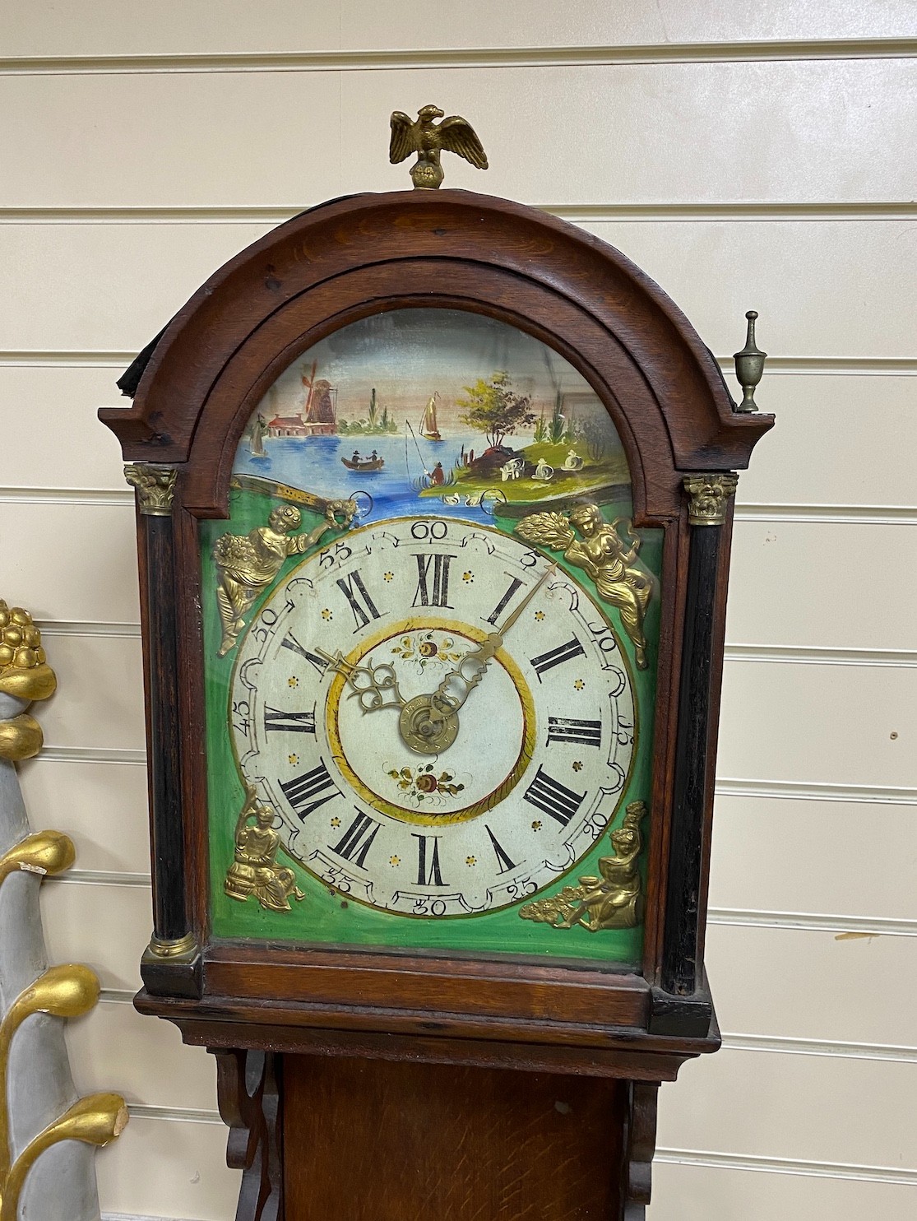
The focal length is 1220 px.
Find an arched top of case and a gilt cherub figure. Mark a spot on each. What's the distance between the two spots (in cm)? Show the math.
Arched top of case: pixel (431, 274), depth: about 72.7 cm
Gilt cherub figure: pixel (264, 560), depth: about 77.2 cm
Offset in the image plane: about 19.9 cm
Depth offset = 77.2 - 72.7 = 4.5 cm
Straight-line distance = sqrt(offset in the image plane^2 + depth offset^2) = sqrt(19.9^2 + 4.5^2) = 20.4 cm
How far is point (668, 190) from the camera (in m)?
0.935
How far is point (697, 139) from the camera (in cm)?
92.7
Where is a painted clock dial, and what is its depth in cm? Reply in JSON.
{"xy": [428, 651], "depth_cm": 77.0}
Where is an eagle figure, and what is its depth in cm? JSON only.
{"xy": [433, 144], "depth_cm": 73.6}
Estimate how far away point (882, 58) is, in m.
0.911
